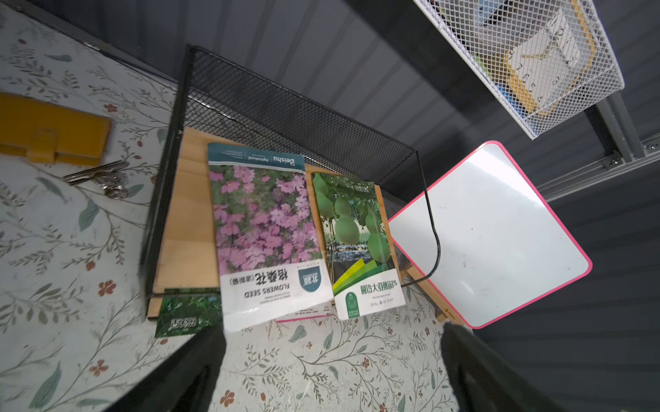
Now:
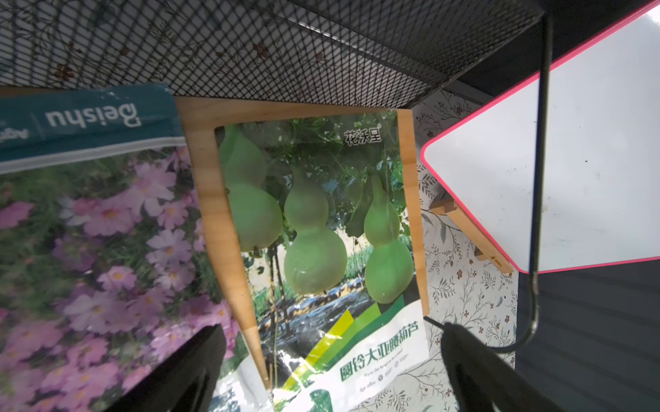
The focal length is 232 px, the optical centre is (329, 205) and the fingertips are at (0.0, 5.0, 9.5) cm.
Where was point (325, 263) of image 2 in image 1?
[351, 232]
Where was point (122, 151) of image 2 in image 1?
[290, 170]
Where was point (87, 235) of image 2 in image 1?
[280, 190]
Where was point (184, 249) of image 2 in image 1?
[306, 204]
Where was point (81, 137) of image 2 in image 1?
[280, 164]
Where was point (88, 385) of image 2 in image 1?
[273, 241]
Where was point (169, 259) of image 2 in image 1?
[301, 206]
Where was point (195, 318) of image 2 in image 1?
[307, 230]
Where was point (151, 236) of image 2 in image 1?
[297, 196]
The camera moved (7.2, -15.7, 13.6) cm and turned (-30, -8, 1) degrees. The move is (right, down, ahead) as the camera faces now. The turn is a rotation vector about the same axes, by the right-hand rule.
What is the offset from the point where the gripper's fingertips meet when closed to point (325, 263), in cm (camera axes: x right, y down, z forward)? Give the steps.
In image 1: (351, 232)
Lens distortion: small
Without the rotation = (351, 232) rotated by (30, 8, -1) degrees = (388, 103)
Parallax in y = 103 - 263 = -160 px
Pixels from centre = 103 - 205 = -102 px
Depth = (focal length * move down - pixels from centre * move ahead) / parallax = (232 * (-15.7) - (-102) * 13.6) / (-160) = (-3642.4 - (-1387.2)) / (-160) = -2255.2 / (-160) = 14.1 cm
Right of the camera ≈ -0.2 cm
Down from the camera ≈ 3.3 cm
From the fingertips = (right, down, depth) - fingertips = (-0.2, 3.3, 14.1) - (0.0, 5.0, 9.5) = (-0.2, -1.7, 4.6) cm
Would the fingertips close on that exact spot? no
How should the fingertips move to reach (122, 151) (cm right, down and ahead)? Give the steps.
In image 1: (290, 170)
Lens distortion: small
Without the rotation = (290, 170) rotated by (30, 8, -1) degrees = (316, 22)
Parallax in x = 316 - 122 = 194 px
Pixels from centre = 316 - 329 = -13 px
Depth = (focal length * move right - pixels from centre * move ahead) / parallax = (232 * 7.2 - (-13) * 13.6) / 194 = (1670.4 - (-176.8)) / 194 = 1847.2 / 194 = 9.5 cm
Right of the camera = (x - centre x) * depth / focal length = (122 - 329) * 9.5 / 232 = -8.5 cm
Down from the camera = (y - centre y) * depth / focal length = (151 - 205) * 9.5 / 232 = -2.2 cm
From the fingertips = (right, down, depth) - fingertips = (-8.5, -2.2, 9.5) - (0.0, 5.0, 9.5) = (-8.5, -7.2, 0.0) cm
Would the fingertips close on that exact spot? no
